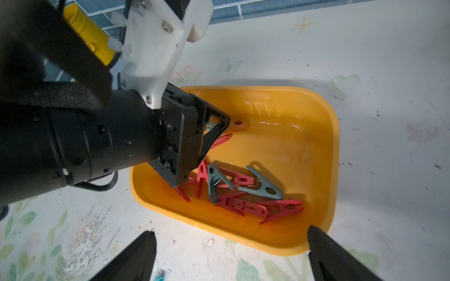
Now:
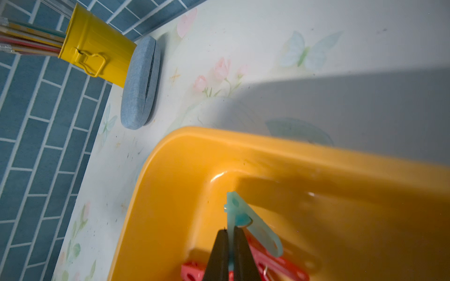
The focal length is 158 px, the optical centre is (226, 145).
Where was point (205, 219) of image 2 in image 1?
hidden
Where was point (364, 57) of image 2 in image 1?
[249, 70]
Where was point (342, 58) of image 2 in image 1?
[242, 70]
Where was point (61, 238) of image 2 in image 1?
out of view
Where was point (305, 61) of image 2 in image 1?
[230, 70]
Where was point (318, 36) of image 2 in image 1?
[235, 61]
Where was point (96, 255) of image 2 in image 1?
[70, 205]
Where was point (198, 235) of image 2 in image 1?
hidden
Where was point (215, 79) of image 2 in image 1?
[185, 74]
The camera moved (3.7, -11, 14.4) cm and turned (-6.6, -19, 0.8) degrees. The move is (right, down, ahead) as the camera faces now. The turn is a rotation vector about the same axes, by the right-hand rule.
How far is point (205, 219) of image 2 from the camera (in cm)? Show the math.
Match in image 1: hidden, so can't triangulate
Estimated depth ≈ 15.2 cm
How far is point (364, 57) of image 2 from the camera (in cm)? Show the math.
Match in image 1: (249, 70)
Lens distortion: small, but non-square pixels can throw off triangulation
Estimated depth ≈ 11.0 cm
